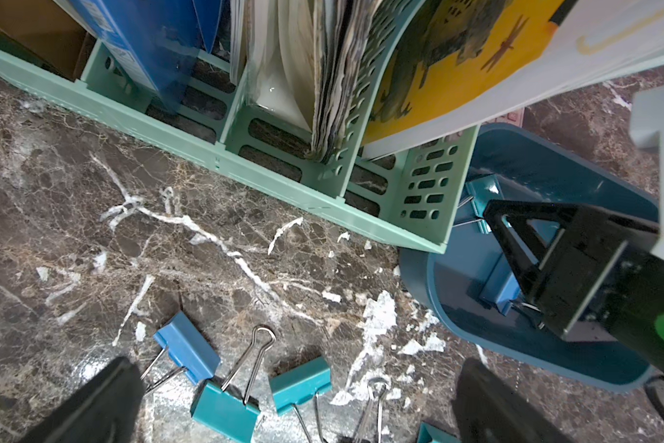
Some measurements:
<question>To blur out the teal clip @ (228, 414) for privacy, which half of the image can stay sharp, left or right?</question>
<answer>right</answer>
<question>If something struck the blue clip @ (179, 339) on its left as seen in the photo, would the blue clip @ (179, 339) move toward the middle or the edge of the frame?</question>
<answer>the middle</answer>
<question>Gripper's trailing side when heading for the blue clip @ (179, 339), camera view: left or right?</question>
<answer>right</answer>
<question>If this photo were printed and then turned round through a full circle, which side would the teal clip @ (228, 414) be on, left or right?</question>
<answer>left</answer>
